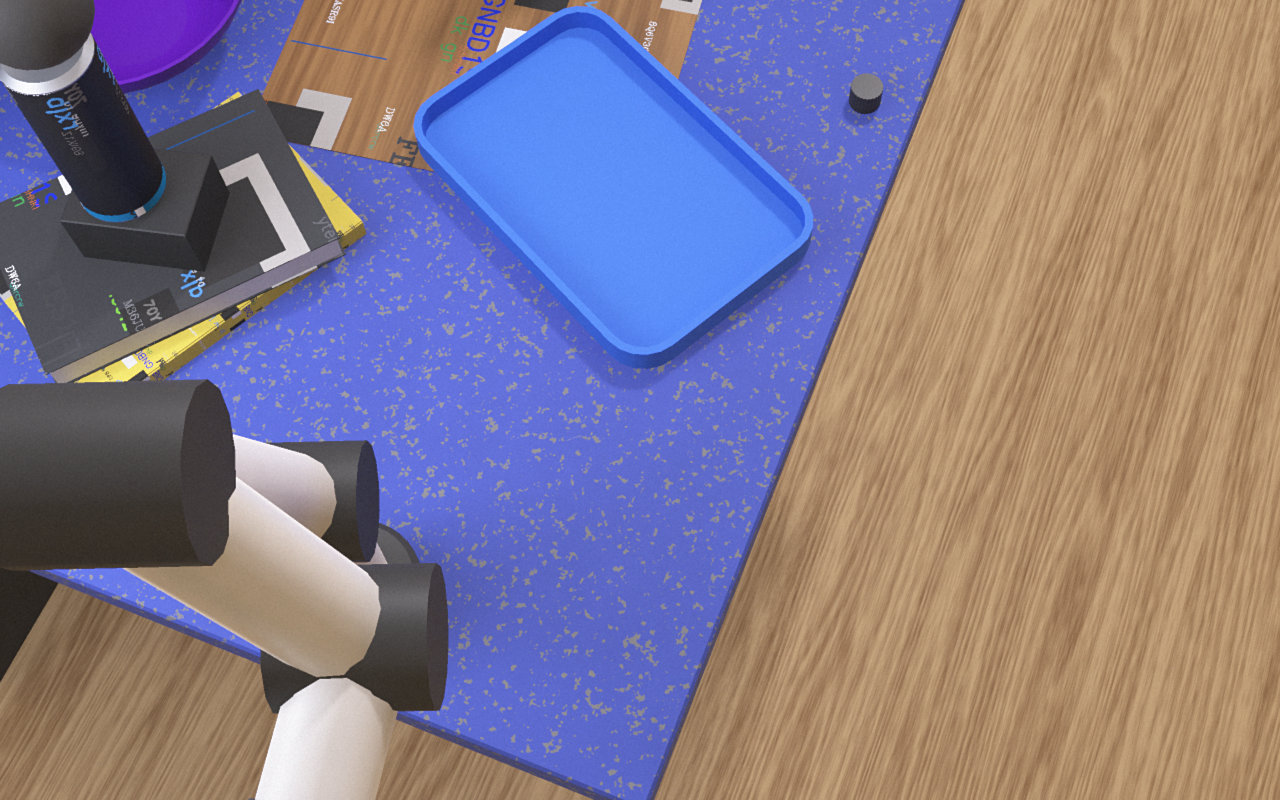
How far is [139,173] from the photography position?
0.883 m

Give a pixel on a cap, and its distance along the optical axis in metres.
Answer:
[865, 93], 1.019 metres

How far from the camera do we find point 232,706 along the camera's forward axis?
167.9 cm

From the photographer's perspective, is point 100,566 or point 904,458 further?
point 904,458

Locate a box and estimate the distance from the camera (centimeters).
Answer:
(165, 225), 91.1 centimeters

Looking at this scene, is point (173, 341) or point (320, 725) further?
point (173, 341)

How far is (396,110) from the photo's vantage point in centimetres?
104.1

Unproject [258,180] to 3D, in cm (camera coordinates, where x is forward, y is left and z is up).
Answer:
(97.6, 24.7, 14.2)

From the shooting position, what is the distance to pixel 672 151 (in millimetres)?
1018

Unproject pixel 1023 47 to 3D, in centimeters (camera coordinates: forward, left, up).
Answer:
(204.4, -52.0, 47.8)

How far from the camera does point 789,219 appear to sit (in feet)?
3.255

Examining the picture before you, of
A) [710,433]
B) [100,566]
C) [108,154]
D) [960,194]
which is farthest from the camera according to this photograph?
[960,194]

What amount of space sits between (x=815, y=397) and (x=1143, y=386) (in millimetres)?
396

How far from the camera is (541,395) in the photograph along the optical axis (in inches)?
37.22

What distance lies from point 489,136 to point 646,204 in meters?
0.121

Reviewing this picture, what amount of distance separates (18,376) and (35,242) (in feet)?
0.282

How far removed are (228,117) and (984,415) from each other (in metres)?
1.083

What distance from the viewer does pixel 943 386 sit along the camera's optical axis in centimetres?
182.8

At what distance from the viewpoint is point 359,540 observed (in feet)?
2.374
